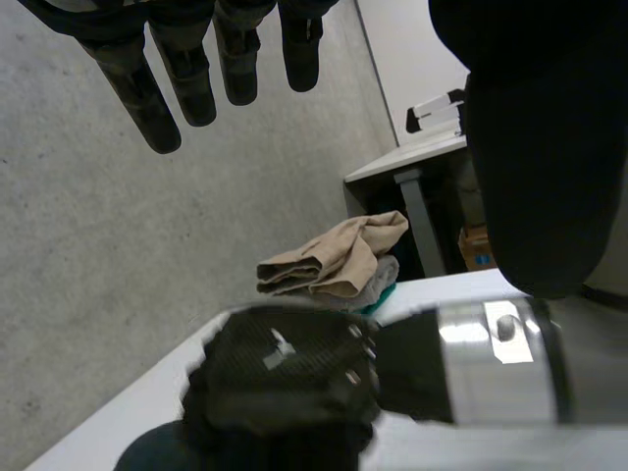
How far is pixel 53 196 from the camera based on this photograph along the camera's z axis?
2.211ft

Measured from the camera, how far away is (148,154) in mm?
868

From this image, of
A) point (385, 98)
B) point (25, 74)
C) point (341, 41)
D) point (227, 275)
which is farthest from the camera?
point (385, 98)

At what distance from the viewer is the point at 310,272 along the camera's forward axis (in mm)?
601

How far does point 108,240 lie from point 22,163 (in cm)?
19.0

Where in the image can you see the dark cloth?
[157, 453]

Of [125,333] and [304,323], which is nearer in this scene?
[304,323]

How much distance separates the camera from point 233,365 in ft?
0.674

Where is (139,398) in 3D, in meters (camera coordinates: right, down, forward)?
(-0.297, 0.272, 0.649)

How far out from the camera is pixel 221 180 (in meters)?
1.064

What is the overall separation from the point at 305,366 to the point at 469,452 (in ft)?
0.737

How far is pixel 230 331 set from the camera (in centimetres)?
22.2

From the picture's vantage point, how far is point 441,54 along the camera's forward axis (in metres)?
2.258

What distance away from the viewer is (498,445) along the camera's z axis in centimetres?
32.8

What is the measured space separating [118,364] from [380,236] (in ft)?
1.769

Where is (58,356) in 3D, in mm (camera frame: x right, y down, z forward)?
(-425, 195, 632)

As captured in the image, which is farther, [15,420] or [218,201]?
[218,201]

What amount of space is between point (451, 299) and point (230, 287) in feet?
1.968
